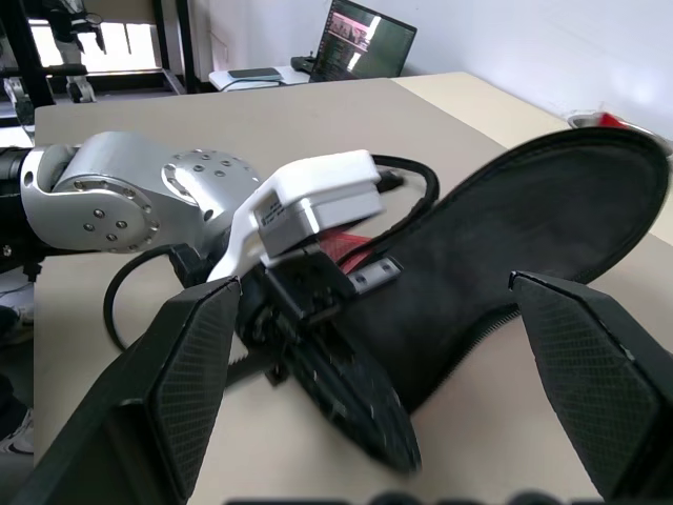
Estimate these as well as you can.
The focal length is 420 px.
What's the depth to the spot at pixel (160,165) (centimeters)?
22.6
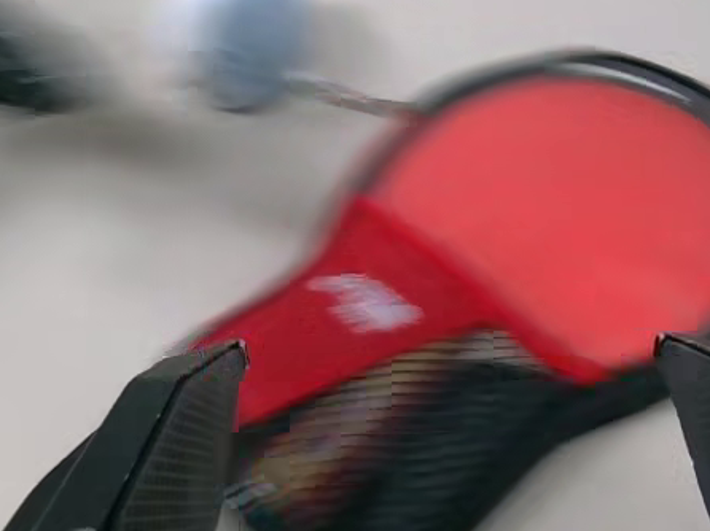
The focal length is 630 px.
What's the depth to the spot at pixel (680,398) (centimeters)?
9.6
